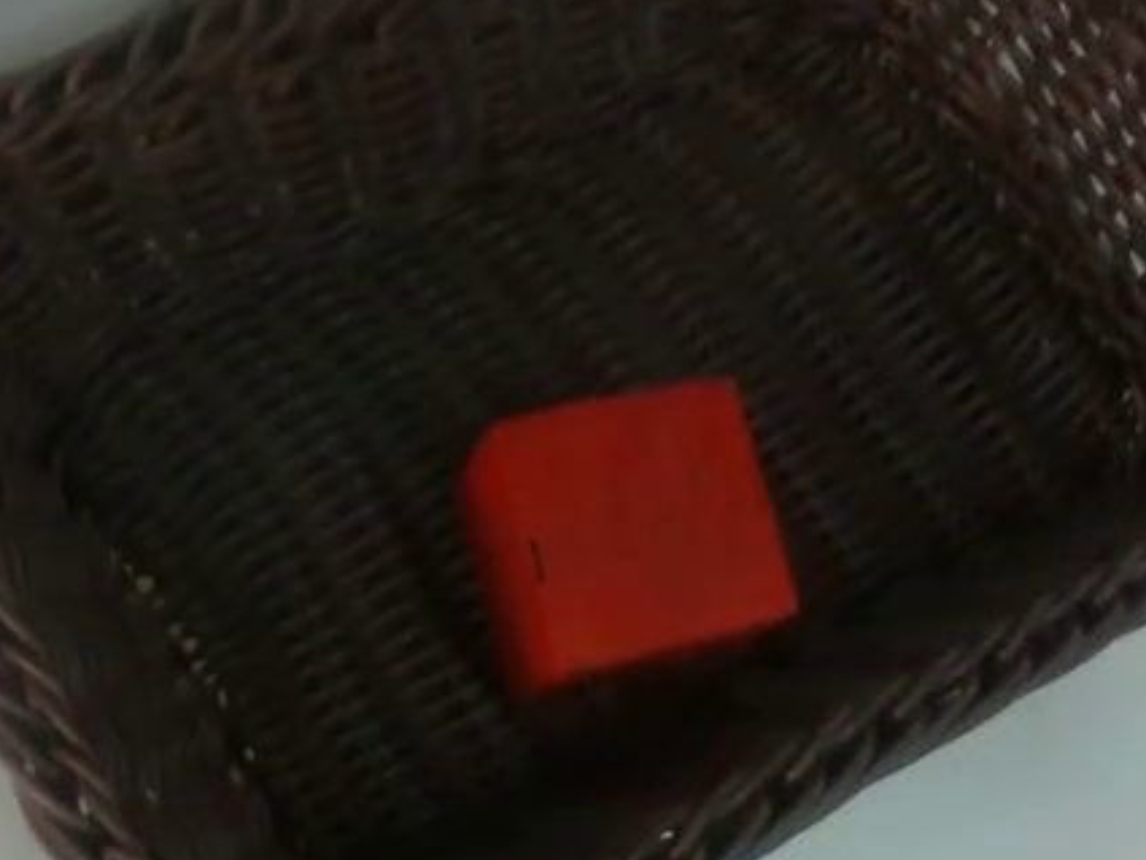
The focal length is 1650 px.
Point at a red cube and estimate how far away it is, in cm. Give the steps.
Position in the image: (621, 510)
Opposite edges: (480, 569), (766, 490)
Apparent span = sqrt((766 - 480)^2 + (569 - 490)^2) = 297 px
Real span: about 5.9 cm
Distance = focal length * real span / apparent span = 1650 * 5.9 / 297 = 32.8 cm
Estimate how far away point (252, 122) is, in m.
0.331
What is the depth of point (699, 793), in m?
0.304
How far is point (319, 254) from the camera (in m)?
0.370
